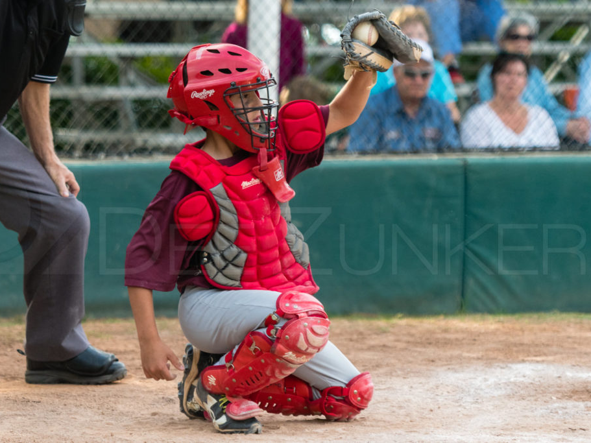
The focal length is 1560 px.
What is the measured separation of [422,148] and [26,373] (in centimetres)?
371

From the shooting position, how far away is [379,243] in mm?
9536

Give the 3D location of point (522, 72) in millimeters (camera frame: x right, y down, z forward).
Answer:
(1562, -1022, 10733)

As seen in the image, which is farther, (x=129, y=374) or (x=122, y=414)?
(x=129, y=374)

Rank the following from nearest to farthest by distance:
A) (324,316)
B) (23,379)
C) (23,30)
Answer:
(324,316)
(23,30)
(23,379)

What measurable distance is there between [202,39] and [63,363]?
6593mm

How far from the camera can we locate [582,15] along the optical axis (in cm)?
1380

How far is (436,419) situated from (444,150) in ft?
14.6

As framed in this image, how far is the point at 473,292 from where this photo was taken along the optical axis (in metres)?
9.67

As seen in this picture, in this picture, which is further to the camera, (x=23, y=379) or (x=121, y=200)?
(x=121, y=200)

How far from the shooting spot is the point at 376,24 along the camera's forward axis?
5.32 m

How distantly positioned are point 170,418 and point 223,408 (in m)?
0.62

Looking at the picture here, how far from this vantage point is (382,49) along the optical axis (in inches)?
216

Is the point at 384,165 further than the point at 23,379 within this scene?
Yes

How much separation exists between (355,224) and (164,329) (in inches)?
53.2

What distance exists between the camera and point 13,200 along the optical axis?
6.42 meters

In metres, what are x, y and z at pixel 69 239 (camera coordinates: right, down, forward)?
(-0.95, 0.07, 6.54)

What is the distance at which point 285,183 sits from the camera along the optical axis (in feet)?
17.9

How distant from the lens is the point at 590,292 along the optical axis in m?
9.67

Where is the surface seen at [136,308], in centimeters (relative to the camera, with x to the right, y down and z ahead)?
(-52, 29, 513)

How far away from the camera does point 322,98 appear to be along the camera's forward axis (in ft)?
35.1

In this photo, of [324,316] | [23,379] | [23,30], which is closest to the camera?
[324,316]

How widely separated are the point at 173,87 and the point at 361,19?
696mm
